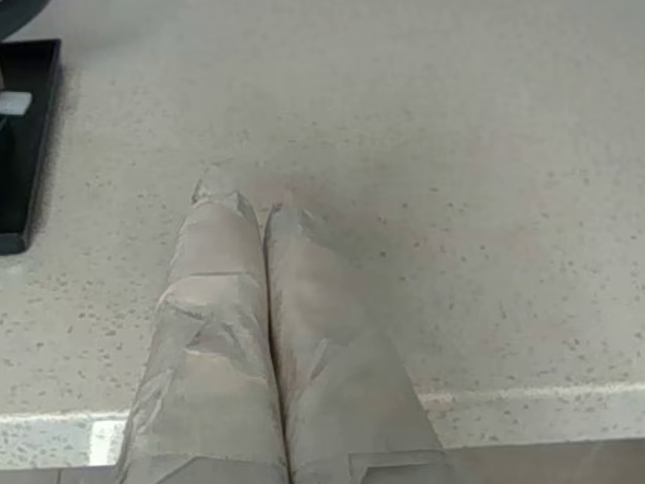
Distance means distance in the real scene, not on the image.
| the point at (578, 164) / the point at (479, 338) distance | 6 inches |
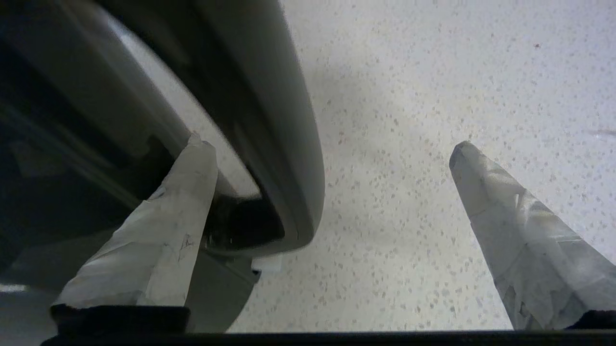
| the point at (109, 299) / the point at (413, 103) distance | 9 inches |
